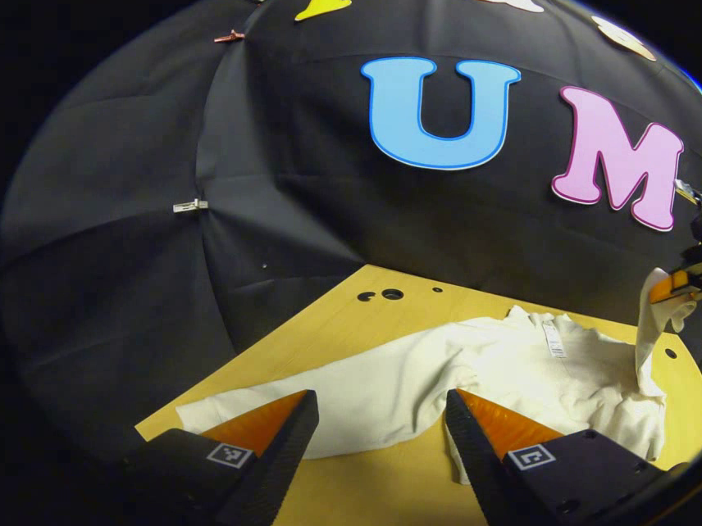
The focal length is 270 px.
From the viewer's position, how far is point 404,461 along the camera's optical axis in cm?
21.9

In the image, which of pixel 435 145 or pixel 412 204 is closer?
pixel 435 145

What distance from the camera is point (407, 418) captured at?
287 millimetres

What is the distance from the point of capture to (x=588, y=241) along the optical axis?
0.402m

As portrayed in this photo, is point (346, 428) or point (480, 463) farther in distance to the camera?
point (346, 428)

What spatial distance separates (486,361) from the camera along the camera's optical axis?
38.6 cm

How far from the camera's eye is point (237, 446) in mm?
72

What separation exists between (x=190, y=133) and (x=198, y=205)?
0.804 ft

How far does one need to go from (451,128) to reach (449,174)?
0.384 feet

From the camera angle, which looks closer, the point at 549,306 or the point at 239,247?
the point at 549,306

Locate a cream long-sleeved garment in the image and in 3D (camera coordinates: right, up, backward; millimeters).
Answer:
(517, 371), at (285, -215, -354)

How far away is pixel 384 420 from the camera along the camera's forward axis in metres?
0.286

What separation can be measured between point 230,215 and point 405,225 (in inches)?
19.38

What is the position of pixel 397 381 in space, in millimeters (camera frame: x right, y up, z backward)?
(67, -206, -361)

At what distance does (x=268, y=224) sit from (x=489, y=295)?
2.178 feet

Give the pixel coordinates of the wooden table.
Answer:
[369,502]

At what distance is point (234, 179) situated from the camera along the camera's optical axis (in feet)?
2.244

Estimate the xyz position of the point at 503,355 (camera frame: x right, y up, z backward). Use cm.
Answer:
(28.1, -19.6, -39.9)

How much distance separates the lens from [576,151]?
12.79 inches
